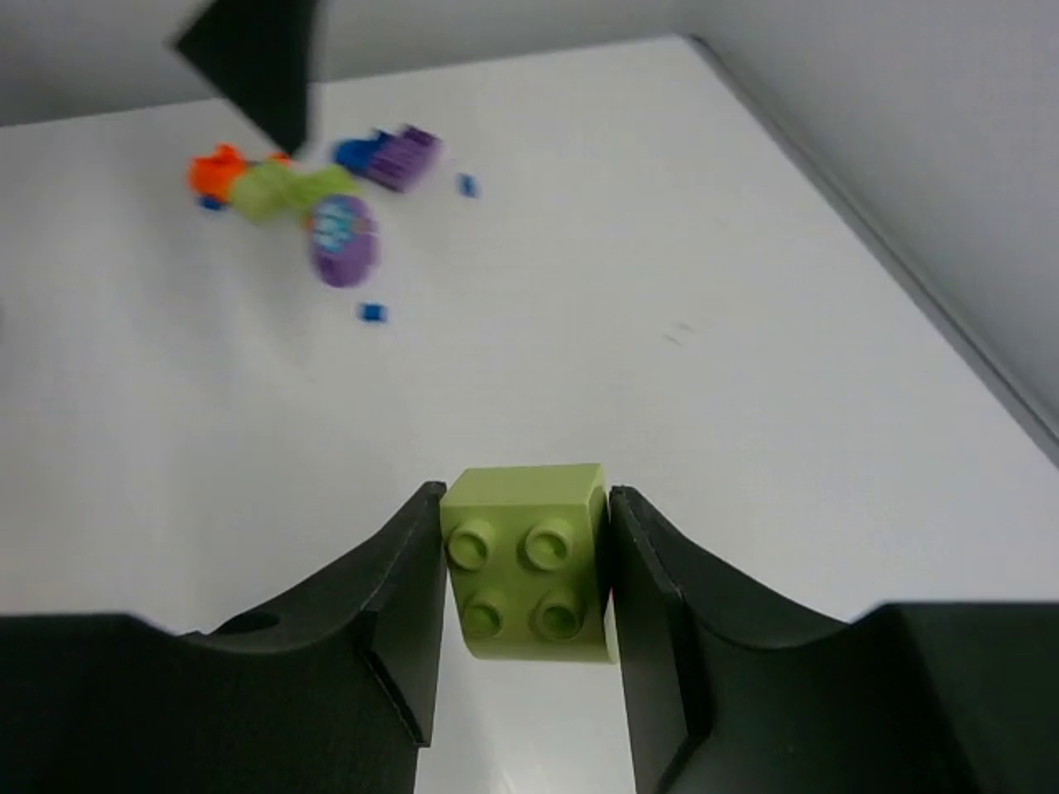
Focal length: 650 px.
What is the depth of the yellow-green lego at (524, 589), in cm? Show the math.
Physical size ~ 3.8 cm
Edge pixels: (523, 467), (525, 657)
Apparent size = sqrt((525 - 523)**2 + (657 - 467)**2) = 190 px
Depth = focal length * physical size / apparent size = 650 * 3.8 / 190 = 13.0 cm
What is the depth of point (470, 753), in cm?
33.3
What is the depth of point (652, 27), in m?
0.796
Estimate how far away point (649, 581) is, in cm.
9.0
